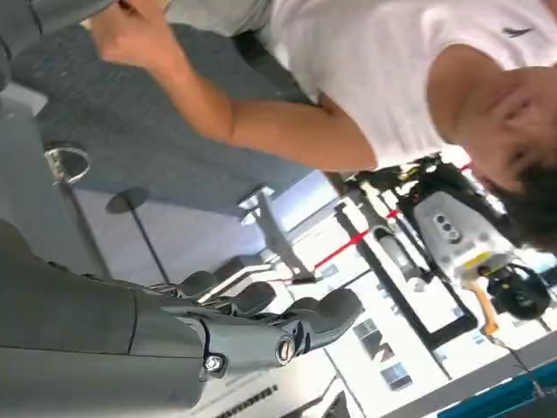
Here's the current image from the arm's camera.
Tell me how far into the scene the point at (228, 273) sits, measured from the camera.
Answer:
5.15 metres
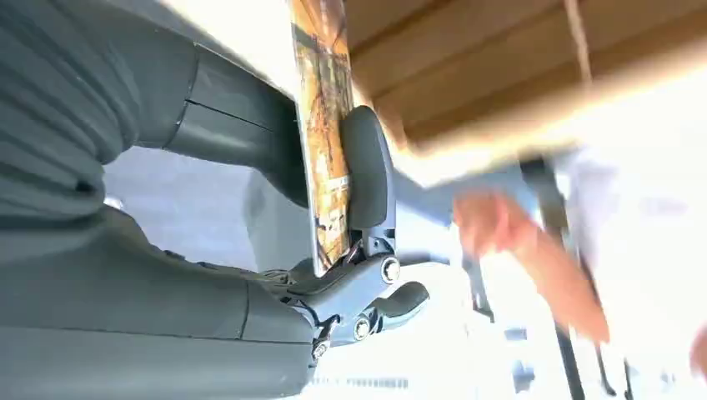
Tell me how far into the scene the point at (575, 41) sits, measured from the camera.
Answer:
0.18 metres
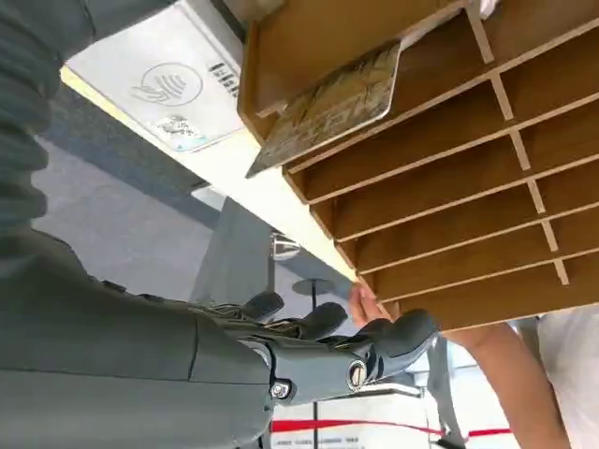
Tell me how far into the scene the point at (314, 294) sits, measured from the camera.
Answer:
2.70 metres
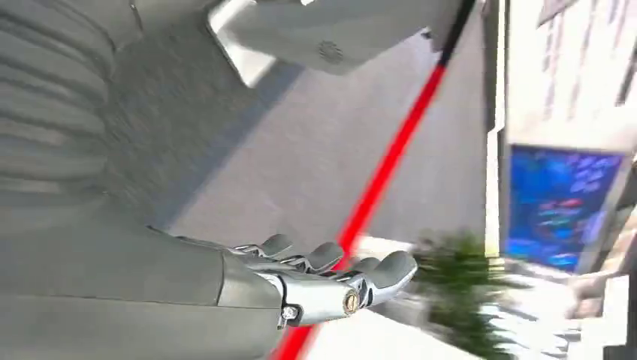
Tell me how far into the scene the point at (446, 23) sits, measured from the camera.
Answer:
0.86 metres
